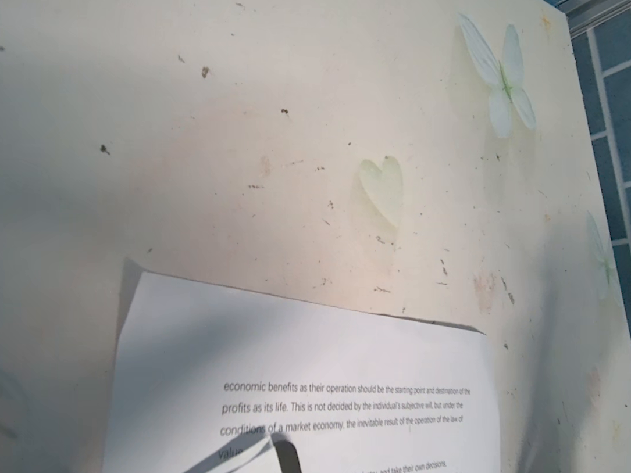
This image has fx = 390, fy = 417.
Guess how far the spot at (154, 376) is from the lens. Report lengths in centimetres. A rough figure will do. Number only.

10

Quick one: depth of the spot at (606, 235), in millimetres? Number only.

457

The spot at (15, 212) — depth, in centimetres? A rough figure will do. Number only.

9

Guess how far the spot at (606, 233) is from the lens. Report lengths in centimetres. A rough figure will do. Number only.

46

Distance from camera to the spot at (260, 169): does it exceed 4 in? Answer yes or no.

Yes.

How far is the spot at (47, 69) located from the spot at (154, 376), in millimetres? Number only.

82

